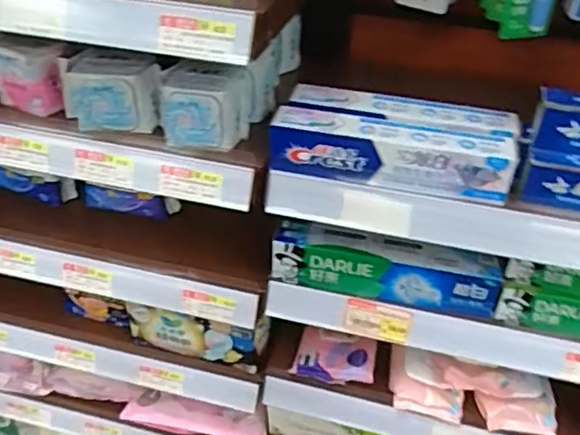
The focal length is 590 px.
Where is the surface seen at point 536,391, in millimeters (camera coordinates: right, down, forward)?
(295, 208, 711)

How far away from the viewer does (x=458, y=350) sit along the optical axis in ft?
2.102

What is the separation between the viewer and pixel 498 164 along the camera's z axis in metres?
0.513

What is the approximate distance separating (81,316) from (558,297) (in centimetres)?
63.3

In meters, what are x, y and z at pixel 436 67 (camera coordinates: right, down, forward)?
(0.183, -0.188, 0.744)

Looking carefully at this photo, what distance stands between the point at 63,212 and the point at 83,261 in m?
0.112

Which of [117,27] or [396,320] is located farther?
[396,320]

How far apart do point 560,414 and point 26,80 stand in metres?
0.692

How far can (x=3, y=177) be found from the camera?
30.86 inches

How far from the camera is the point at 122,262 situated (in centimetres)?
70.1

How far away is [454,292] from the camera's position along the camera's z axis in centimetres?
61.1

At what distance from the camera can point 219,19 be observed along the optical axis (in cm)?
46.8

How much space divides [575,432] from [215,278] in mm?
455

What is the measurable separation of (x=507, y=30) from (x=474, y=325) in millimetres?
302

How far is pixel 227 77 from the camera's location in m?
0.573

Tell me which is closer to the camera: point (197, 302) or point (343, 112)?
point (343, 112)

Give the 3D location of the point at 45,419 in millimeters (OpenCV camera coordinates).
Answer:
(-402, 333, 977)

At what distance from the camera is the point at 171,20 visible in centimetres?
48.1

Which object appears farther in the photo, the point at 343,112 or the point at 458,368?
the point at 458,368

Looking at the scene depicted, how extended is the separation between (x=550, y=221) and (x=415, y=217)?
0.118 m

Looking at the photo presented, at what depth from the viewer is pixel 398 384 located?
72.7 cm

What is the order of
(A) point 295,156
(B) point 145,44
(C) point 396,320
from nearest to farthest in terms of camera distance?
(B) point 145,44 → (A) point 295,156 → (C) point 396,320

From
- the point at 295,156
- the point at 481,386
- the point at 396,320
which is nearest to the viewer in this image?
the point at 295,156
